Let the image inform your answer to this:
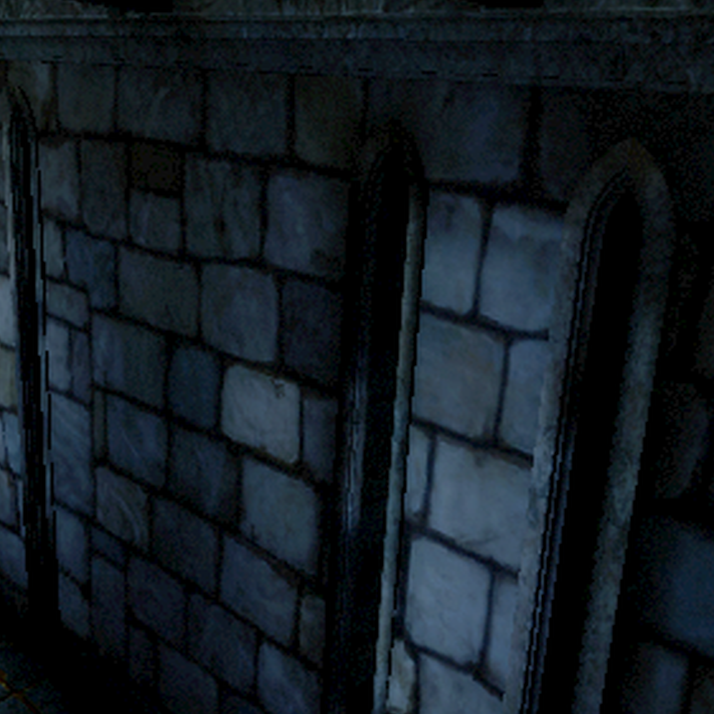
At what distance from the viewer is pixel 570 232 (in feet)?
8.50

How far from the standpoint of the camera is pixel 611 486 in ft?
8.83

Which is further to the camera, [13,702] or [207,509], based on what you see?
[13,702]

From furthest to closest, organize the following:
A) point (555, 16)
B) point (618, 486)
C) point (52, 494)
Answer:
point (52, 494) → point (618, 486) → point (555, 16)

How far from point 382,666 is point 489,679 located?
570 mm

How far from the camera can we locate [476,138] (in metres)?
2.80

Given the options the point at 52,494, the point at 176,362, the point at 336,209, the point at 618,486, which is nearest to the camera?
the point at 618,486

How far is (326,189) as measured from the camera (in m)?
3.34

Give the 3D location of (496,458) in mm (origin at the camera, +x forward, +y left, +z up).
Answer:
(2967, -529, -375)

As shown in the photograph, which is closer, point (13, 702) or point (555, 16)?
point (555, 16)

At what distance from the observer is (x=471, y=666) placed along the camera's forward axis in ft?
10.7

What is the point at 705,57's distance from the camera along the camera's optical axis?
2.19 metres

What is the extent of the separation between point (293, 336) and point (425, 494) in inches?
36.3

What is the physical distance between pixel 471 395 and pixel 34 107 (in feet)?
10.7

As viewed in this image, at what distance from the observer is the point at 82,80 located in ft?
14.5

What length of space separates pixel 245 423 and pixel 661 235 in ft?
7.40

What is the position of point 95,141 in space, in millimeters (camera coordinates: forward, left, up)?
(4454, 1350, 1140)

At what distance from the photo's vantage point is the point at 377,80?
3.06m

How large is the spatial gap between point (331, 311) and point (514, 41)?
1346 mm

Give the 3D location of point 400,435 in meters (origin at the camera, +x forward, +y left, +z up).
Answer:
(3.26, -0.19, -0.32)

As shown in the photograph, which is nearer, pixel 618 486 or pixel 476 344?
pixel 618 486

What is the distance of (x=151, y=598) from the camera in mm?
4838

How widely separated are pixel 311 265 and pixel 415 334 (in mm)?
620
